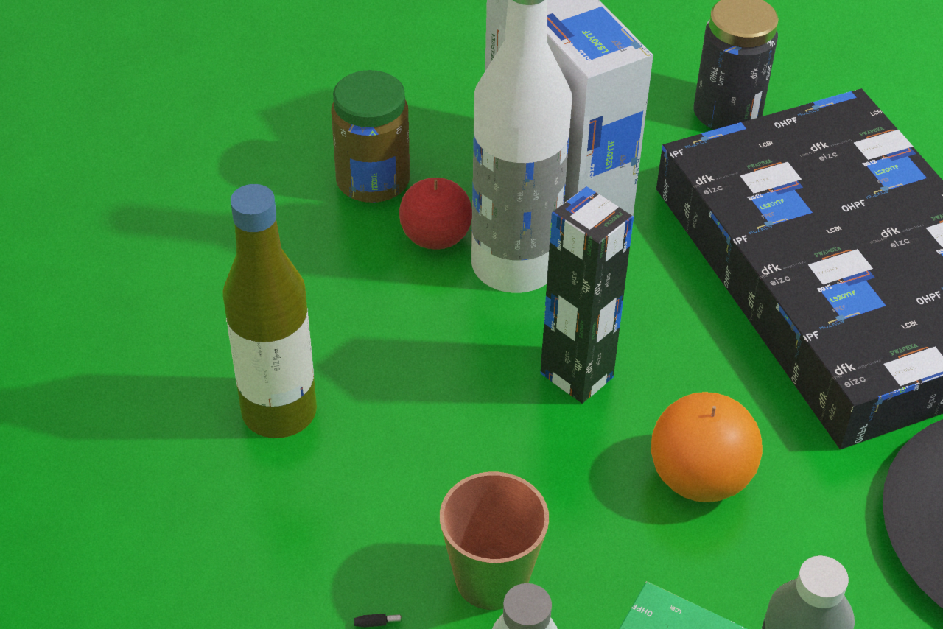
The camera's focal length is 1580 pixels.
Prompt: Let me know the depth of the box at (585, 292). I need it in metres. A rough figure will do.
Response: 1.2 meters

Prompt: Say the depth of the surface at (336, 331). I need it in metres. A rough figure will do.
Response: 1.3 meters

Prompt: Let me know the depth of the jar at (370, 136). I need it in metres. A rough figure will do.
Response: 1.3 meters

Prompt: Tell me if the bottle at (267, 322) is nearer to the camera than 3 meters.
Response: yes

Prompt: Is the distance from the camera to the surface at (817, 149) smaller than the distance from the camera to the plug at (376, 620)?
Response: no

Prompt: How much distance separates the camera from the surface at (760, 240)? I need it in metres. A rough figure will do.
Response: 1.3 meters

Prompt: what's the real distance the plug at (376, 620) to the box at (585, 292)
I need it in metres. A rough figure will do.
Response: 0.3 meters

Prompt: distance camera the surface at (634, 250)
I need it in metres. A rough figure will do.
Response: 1.4 meters

